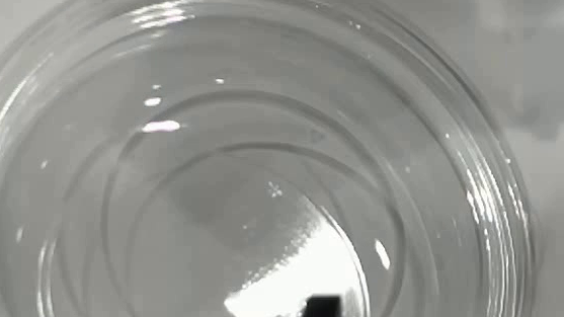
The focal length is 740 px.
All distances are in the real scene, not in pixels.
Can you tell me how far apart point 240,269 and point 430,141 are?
102mm

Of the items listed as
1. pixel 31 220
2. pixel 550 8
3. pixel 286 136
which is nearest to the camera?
pixel 550 8

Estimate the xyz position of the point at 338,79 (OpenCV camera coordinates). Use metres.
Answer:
(0.024, -0.032, 0.308)

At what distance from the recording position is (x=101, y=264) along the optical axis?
0.349 metres

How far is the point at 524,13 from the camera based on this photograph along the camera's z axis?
0.939 ft

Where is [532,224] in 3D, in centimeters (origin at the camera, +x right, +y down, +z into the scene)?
(10.5, 2.7, 30.1)

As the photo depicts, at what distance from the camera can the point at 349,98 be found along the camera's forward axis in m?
0.308

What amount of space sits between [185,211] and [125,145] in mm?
37

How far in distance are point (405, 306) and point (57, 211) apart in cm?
16.0

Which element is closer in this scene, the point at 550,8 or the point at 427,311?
the point at 550,8

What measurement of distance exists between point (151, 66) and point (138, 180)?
5.0 centimetres

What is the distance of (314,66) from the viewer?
30.9cm

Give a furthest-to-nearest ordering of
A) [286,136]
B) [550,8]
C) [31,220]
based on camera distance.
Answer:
[31,220] > [286,136] > [550,8]

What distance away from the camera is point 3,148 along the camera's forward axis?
0.349m

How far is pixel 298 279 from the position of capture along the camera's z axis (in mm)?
329

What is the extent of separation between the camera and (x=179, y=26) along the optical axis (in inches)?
12.58

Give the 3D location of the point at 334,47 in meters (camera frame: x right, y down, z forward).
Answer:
(0.022, -0.045, 0.306)

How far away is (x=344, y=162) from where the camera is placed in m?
0.314

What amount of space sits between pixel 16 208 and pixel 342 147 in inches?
5.90

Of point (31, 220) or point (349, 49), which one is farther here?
point (31, 220)

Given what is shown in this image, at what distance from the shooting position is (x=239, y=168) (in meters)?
0.325

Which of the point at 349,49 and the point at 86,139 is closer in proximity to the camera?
the point at 349,49

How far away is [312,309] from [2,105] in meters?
0.237
